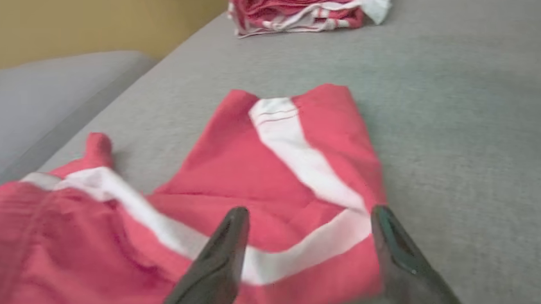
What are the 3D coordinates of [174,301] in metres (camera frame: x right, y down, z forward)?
(-0.021, 0.033, 0.068)

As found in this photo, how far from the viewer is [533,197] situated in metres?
0.130

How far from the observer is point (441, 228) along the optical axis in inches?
5.11

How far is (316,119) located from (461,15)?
0.197 meters

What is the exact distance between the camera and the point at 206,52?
38.3cm

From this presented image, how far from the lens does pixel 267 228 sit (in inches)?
5.13

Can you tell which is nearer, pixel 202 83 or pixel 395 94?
pixel 395 94

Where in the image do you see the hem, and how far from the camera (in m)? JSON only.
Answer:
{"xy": [276, 109], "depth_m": 0.194}

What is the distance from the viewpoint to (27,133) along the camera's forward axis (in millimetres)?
509

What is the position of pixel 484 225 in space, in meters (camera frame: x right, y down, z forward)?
(0.094, 0.032, 0.126)

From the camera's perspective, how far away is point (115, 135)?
29.4 cm

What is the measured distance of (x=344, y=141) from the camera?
15.8 cm

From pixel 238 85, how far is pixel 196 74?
77 mm

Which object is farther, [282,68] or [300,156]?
[282,68]

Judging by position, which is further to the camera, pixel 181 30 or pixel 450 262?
pixel 181 30

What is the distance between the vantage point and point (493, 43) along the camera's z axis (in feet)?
0.747

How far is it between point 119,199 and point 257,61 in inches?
7.84

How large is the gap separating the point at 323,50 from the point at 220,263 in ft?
0.798
